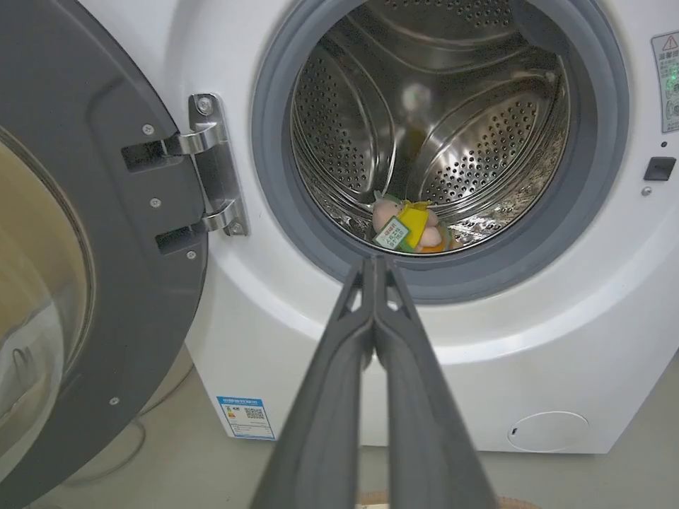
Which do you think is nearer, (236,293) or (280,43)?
(280,43)

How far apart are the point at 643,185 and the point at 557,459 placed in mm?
467

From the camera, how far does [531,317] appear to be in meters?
0.388

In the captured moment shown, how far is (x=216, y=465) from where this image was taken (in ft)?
1.939

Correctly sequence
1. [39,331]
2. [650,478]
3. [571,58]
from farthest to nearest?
[650,478], [571,58], [39,331]

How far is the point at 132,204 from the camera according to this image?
0.287 m

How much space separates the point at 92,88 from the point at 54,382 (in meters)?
0.193

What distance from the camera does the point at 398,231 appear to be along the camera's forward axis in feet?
1.673

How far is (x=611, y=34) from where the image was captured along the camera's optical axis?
23.3 cm

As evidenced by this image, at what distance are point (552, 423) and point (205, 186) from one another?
54.3 centimetres

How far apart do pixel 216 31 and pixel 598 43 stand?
0.992 feet

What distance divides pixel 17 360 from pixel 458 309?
0.375 meters

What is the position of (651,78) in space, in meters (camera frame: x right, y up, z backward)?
(0.251, 0.143, -0.243)

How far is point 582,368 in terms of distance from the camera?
395mm

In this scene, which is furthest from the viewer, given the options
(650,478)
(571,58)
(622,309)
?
(650,478)

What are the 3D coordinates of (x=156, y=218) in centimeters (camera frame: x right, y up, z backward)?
(-15.0, 3.0, -30.1)

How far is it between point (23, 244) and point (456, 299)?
373 millimetres

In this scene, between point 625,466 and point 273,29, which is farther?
point 625,466

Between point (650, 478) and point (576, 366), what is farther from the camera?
point (650, 478)

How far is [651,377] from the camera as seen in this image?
1.275ft

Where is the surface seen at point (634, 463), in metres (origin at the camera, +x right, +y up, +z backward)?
(0.473, -0.340, -0.498)

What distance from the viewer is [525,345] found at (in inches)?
15.36

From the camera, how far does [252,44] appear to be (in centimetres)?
28.8
